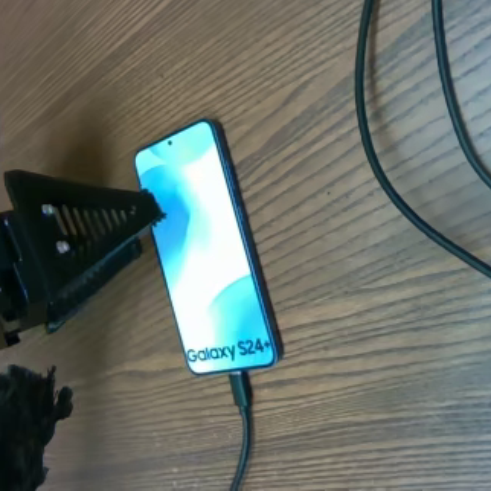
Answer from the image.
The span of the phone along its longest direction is 15.6 cm.
